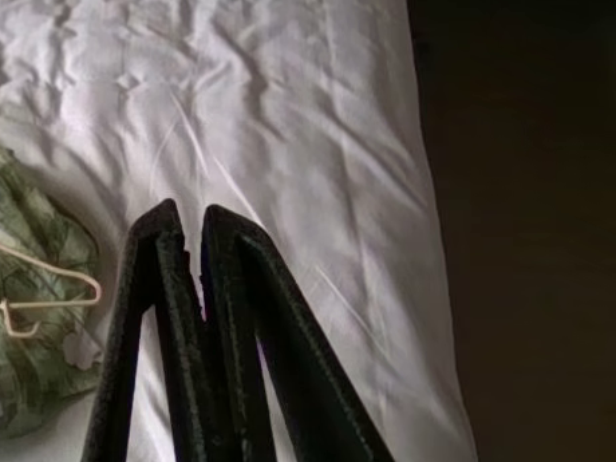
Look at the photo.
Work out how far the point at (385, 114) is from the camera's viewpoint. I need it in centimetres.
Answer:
84.5 cm
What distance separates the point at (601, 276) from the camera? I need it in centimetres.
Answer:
162.4 cm
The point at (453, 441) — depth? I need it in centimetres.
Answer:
64.6 cm
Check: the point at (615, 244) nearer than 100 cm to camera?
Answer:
No
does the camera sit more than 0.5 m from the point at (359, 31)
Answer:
Yes
